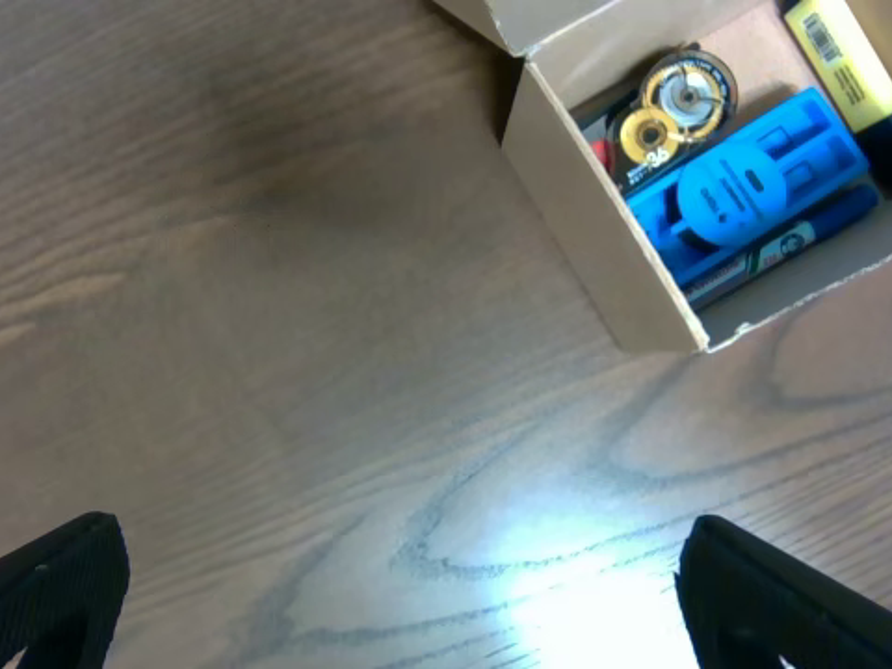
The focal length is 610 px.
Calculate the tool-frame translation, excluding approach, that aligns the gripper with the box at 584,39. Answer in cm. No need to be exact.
The sideways and vertical offset from the gripper's axis to the box at 584,39 is 8 cm to the right and 7 cm up.

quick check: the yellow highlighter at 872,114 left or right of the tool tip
It's right for the yellow highlighter at 872,114.

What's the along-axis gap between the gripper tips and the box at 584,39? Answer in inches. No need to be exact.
8 in forward.

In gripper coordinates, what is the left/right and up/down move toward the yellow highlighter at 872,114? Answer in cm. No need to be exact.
Shift 24 cm to the right and 4 cm up.

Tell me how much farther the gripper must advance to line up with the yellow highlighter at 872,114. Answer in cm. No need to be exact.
About 26 cm along the axis.

